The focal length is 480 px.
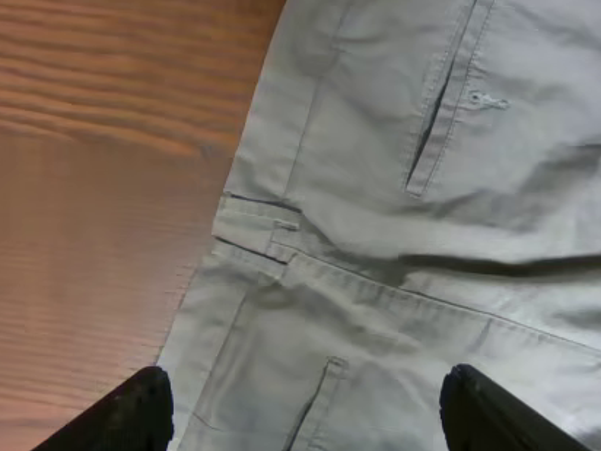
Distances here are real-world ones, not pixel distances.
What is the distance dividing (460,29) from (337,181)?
119 millimetres

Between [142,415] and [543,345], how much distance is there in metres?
0.30

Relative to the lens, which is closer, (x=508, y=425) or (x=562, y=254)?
(x=508, y=425)

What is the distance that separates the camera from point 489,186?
0.983ft

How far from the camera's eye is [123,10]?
28.1 centimetres

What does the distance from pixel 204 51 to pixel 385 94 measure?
4.45 inches

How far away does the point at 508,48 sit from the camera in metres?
0.29

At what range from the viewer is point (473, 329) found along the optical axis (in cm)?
31.1

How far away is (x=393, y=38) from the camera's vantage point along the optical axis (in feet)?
0.94

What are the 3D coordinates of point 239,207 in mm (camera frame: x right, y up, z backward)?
(-38, 11, -300)

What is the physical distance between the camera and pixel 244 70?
0.29 m

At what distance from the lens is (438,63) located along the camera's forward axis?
28.9cm

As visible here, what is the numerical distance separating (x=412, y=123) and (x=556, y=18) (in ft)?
0.36

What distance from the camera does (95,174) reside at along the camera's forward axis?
0.966ft

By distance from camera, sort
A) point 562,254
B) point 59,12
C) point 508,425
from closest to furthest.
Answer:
point 508,425 < point 59,12 < point 562,254

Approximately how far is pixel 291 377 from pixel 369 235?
0.353 ft

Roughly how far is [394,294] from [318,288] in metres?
0.05

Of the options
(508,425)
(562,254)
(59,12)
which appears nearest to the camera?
(508,425)

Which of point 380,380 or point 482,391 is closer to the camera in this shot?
point 482,391

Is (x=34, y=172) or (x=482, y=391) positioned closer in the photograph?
(x=482, y=391)

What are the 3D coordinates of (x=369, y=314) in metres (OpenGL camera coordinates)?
(0.045, -0.058, -0.308)

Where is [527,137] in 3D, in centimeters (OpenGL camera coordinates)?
(14.4, 5.6, -29.7)

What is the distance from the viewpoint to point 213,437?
1.053 feet
